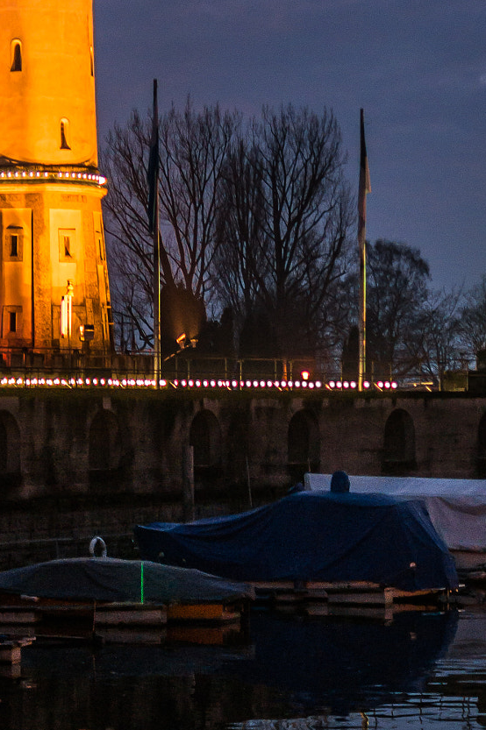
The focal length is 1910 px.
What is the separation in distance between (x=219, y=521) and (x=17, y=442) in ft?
44.9

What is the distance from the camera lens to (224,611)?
141 feet

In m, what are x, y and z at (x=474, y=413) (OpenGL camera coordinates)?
(9.56, -2.00, -78.71)

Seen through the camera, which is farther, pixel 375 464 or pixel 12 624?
pixel 375 464

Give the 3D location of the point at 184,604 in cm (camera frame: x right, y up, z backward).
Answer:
(-129, -529, -4227)

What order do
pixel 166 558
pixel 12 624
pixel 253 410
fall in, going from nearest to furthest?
pixel 12 624 < pixel 166 558 < pixel 253 410

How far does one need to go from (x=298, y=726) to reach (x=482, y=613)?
1790cm

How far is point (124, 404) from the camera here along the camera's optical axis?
67.2 metres

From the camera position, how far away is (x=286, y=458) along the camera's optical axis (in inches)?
2961

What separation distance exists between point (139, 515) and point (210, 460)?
23.6 feet

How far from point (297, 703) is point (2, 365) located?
3643 centimetres

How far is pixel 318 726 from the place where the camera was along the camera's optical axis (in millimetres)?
30639

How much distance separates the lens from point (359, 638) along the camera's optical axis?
42362mm

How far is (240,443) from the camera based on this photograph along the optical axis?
74.6 meters

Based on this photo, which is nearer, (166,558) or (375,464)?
(166,558)

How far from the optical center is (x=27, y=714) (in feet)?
102

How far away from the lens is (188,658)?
38.7m

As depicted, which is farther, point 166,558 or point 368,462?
point 368,462

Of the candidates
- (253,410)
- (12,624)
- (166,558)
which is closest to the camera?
(12,624)

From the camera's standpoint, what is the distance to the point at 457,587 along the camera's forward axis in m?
47.8

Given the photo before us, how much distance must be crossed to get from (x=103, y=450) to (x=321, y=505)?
21.2 m

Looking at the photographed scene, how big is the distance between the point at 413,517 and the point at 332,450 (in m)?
28.1

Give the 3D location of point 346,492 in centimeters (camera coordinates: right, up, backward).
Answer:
(274, -338, -5024)
